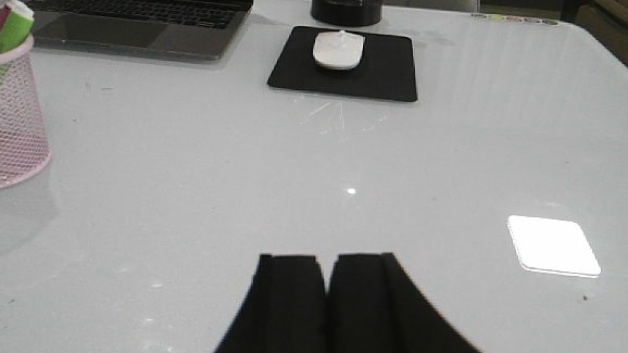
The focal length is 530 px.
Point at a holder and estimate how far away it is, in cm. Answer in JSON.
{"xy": [11, 146], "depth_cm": 39.0}
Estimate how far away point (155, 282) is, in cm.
32.9
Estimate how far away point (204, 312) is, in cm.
31.3
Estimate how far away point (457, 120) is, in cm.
54.3
